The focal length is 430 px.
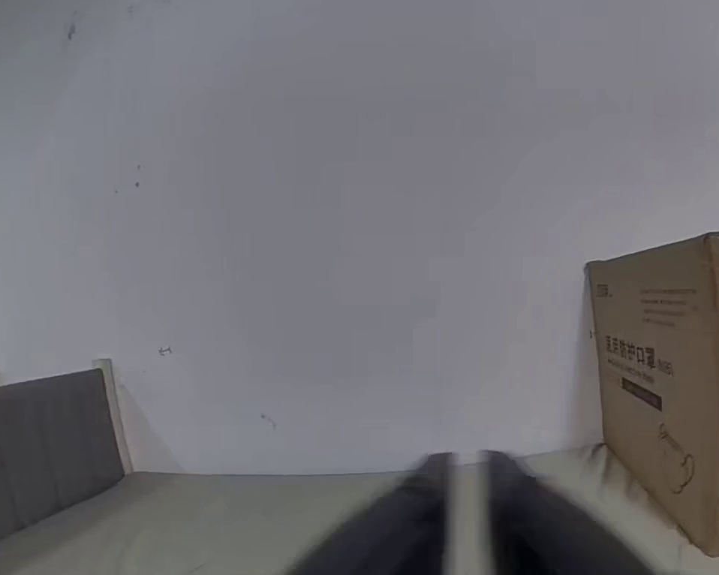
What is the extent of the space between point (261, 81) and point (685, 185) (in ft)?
4.38

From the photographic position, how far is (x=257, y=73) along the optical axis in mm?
1249

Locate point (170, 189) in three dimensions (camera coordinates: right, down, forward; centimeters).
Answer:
(-62.3, -30.6, 130.0)

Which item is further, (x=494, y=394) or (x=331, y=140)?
(x=331, y=140)

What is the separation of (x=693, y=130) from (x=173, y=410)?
1836 mm

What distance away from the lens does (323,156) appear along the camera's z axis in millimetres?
1187

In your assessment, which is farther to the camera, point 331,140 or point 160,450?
point 160,450

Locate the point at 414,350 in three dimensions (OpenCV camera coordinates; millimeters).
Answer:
(143, 166, 1115)

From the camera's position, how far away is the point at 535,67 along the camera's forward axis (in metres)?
1.05

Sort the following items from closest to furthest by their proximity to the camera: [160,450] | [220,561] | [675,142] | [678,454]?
[678,454] < [220,561] < [675,142] < [160,450]

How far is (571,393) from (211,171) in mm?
1239

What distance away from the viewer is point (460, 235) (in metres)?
1.10

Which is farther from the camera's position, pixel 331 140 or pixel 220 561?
pixel 331 140

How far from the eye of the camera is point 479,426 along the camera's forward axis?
107.0cm

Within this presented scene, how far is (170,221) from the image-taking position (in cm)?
129.4

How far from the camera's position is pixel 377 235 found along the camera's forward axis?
1145mm

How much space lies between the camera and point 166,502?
3.347 ft

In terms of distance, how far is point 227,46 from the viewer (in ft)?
4.21

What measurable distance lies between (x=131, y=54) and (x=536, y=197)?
1575mm

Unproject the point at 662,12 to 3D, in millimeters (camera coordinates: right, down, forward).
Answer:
(935, -931, 952)

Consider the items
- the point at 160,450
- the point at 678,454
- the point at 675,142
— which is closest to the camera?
the point at 678,454

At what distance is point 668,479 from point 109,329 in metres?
1.62

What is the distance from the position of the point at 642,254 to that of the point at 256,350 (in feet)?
3.33
